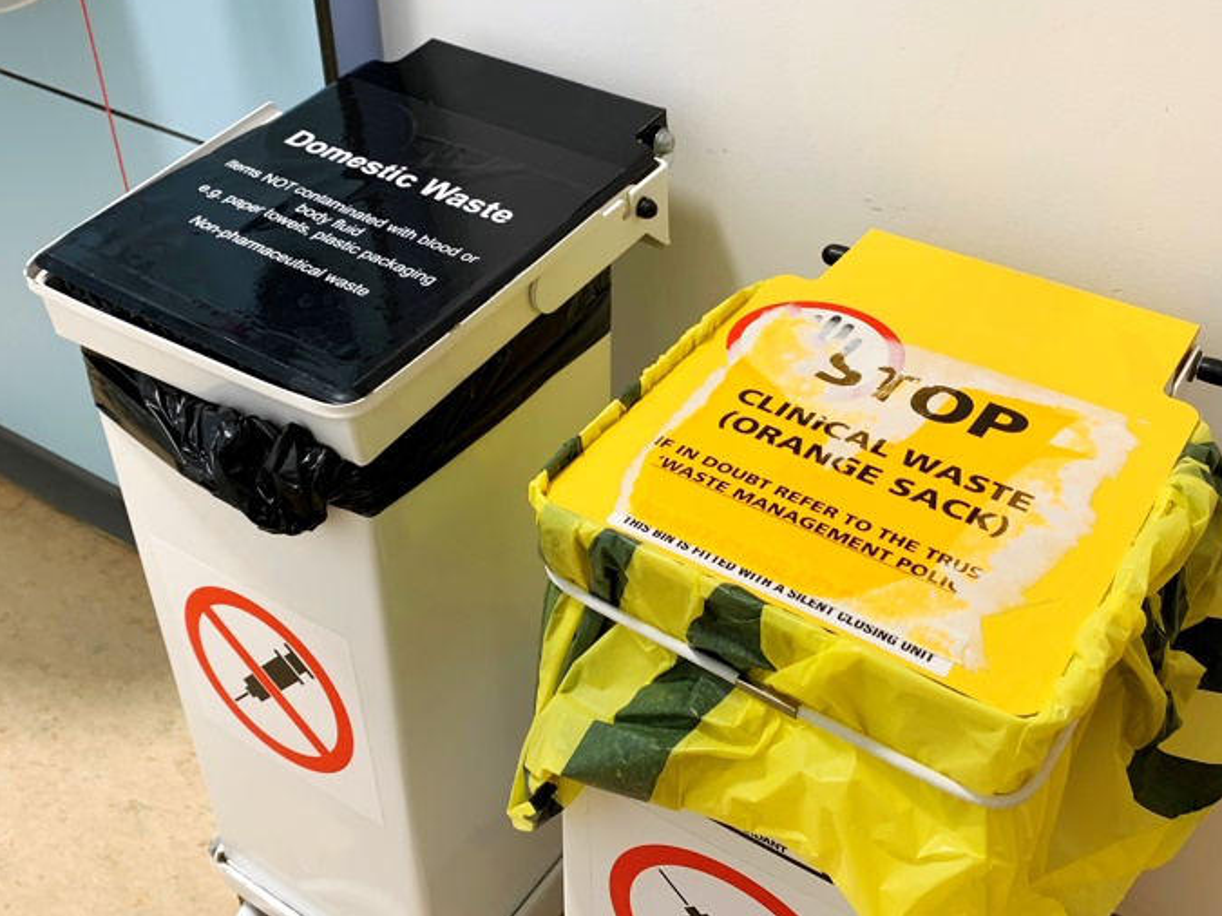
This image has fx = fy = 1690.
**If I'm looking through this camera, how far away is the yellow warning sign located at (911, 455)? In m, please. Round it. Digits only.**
0.94

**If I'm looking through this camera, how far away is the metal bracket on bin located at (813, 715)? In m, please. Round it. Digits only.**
0.88

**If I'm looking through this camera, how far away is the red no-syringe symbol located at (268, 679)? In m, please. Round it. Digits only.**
1.17

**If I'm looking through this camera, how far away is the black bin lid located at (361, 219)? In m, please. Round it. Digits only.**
1.06

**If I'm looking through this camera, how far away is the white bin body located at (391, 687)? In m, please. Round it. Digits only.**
1.08

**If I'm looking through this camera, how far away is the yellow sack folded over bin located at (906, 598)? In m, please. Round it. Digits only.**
0.87

